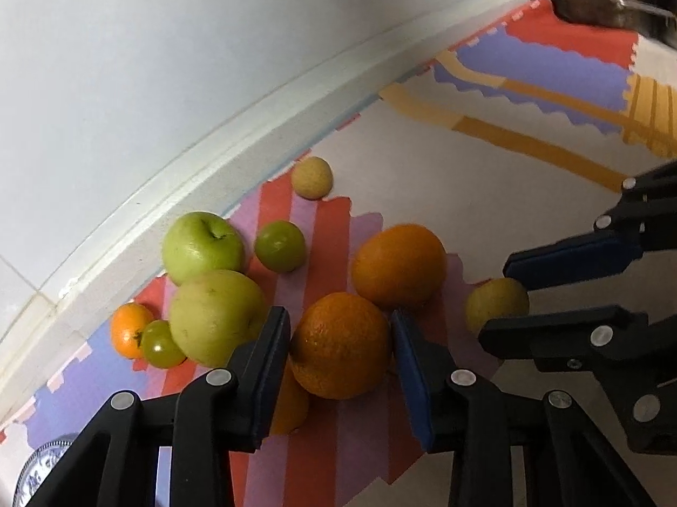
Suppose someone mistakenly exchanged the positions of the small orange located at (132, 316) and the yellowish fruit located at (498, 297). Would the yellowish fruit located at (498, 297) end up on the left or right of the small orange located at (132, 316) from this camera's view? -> left
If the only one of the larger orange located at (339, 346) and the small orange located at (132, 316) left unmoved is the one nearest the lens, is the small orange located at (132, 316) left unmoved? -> no
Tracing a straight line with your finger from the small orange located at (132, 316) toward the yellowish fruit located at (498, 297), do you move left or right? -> right
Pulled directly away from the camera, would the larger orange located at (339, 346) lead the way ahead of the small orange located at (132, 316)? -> no
